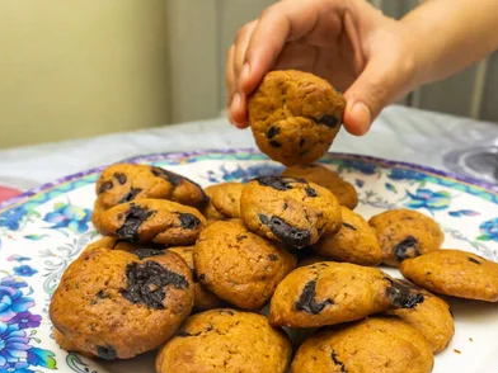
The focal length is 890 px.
What is the longest measurement of the golden brown cookie at (337,294) in cm? No need to be exact.
=> 5 centimetres
How wide does the melted chocolate chunk at (150,283) measure in cm? No need to be exact.
=> 2 centimetres
Calculate the distance from the golden brown cookie at (337,294) to the pile of cookies at (267,274). Measure in cm. No need to be exact.
=> 4 centimetres
